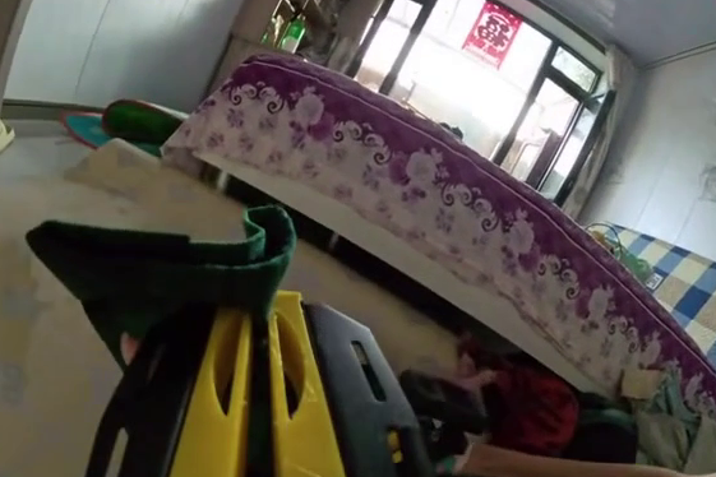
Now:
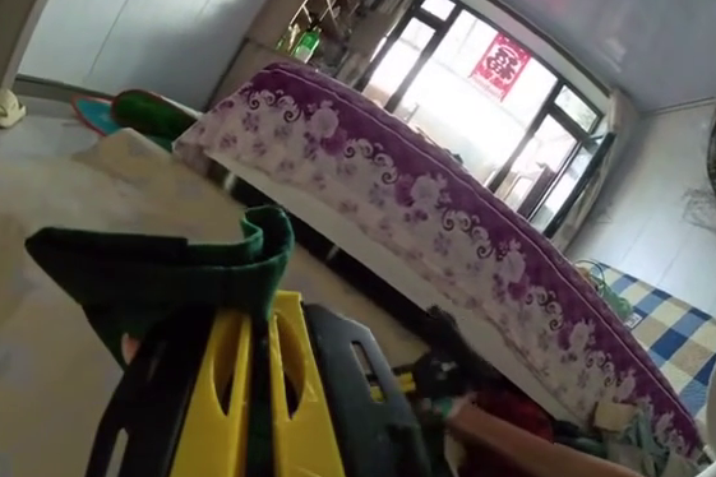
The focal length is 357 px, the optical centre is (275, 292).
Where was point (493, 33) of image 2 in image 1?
[481, 2]
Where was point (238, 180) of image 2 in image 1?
[230, 178]
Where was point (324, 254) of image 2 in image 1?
[326, 243]
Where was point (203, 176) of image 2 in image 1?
[196, 178]
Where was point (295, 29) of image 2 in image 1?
[279, 21]
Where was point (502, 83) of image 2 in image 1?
[496, 51]
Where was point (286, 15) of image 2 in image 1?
[268, 8]
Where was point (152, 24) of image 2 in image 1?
[134, 33]
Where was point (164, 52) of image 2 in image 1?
[149, 60]
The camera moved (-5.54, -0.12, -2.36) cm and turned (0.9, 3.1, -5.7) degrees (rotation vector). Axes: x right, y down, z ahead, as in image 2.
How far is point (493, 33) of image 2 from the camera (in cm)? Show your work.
In image 1: (481, 2)
Lens distortion: too large to triangulate
Depth by eye ≈ 346.7 cm
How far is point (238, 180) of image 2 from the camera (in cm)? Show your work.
In image 1: (230, 178)
Lens distortion: small
With the camera's turn undone = (230, 178) rotated by (-0.9, -3.1, 5.7) degrees = (222, 178)
Disparity in x = 222 − 238 = -16 px
Pixels from centre = 222 − 275 = -53 px
Depth = (focal length × move right − pixels from centre × move ahead) ÷ disparity = (357 × (-5.54) − (-53) × (-2.36)) ÷ (-16) = (-1977.78 − 125.08) ÷ (-16) = -2102.86 ÷ (-16) = 131.4 cm
